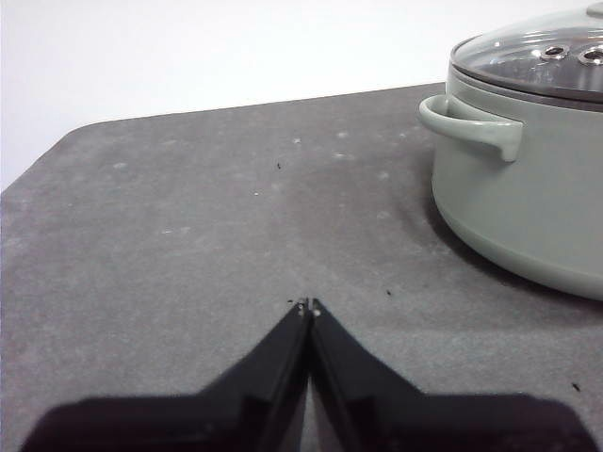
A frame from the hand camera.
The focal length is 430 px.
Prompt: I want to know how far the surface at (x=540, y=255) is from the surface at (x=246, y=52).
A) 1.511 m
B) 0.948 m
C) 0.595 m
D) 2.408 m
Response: C) 0.595 m

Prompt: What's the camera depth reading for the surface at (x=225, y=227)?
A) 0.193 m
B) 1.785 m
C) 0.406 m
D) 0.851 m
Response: C) 0.406 m

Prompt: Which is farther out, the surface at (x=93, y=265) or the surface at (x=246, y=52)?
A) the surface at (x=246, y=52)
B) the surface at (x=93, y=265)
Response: A) the surface at (x=246, y=52)

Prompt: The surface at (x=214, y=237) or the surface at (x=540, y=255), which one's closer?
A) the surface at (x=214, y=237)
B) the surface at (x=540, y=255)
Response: B) the surface at (x=540, y=255)

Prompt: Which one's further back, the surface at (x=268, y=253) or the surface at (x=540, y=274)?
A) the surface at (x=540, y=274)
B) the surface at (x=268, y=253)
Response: B) the surface at (x=268, y=253)

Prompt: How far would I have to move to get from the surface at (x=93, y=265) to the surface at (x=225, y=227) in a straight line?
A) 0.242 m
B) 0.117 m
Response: B) 0.117 m

